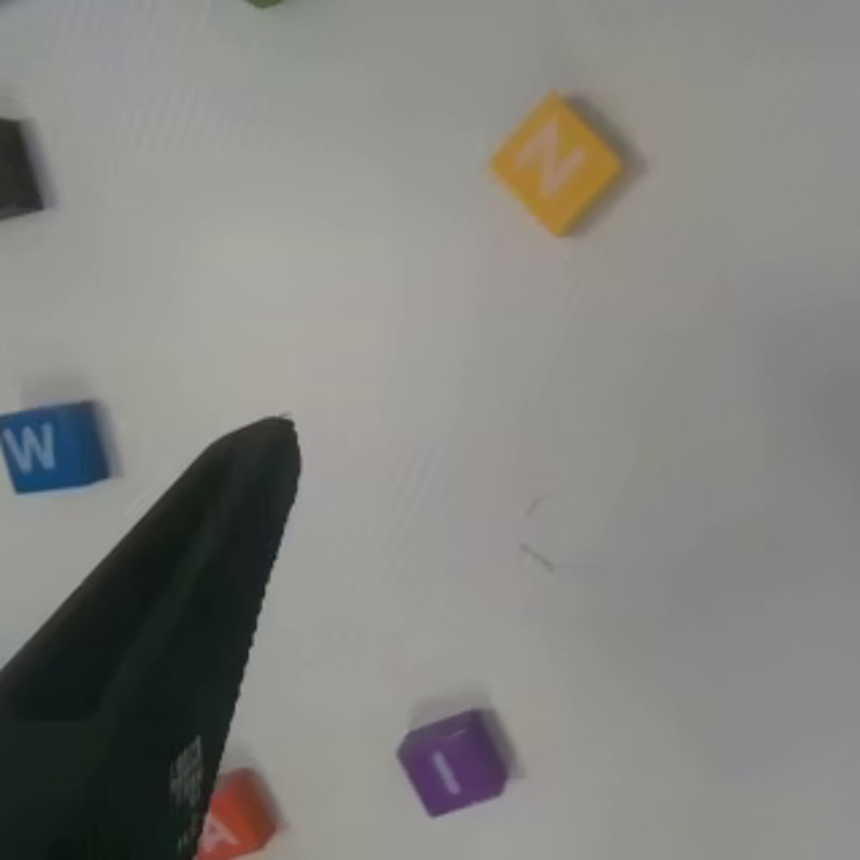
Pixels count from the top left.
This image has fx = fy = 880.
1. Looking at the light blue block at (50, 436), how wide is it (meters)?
0.034 m
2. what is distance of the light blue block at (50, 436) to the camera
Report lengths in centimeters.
30.7 cm
